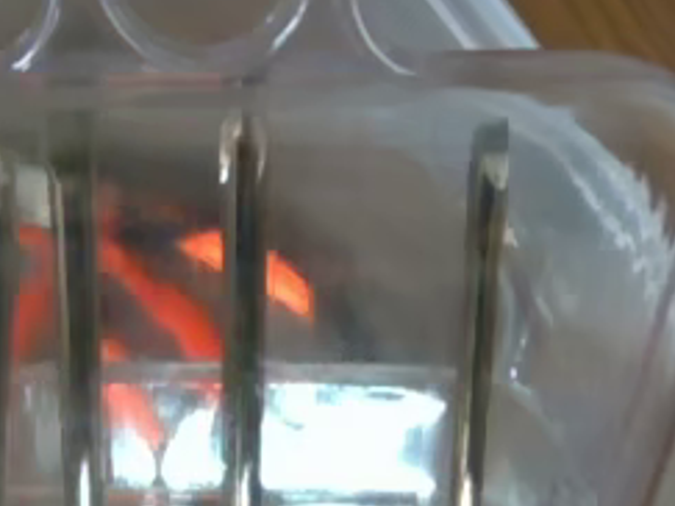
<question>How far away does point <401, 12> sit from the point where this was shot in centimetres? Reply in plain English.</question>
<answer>In this image, the depth of point <401, 12> is roughly 26.3 centimetres.</answer>
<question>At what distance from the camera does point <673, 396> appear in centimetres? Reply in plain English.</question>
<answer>Point <673, 396> has a depth from the camera of 30.4 centimetres.</answer>
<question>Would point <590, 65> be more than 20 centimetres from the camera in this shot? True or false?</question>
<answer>True</answer>
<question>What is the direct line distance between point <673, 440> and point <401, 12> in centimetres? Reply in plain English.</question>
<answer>Between point <673, 440> and point <401, 12>, the distance is 16.3 centimetres.</answer>
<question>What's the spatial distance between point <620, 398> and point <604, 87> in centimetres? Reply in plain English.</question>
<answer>The distance from point <620, 398> to point <604, 87> is 9.3 centimetres.</answer>
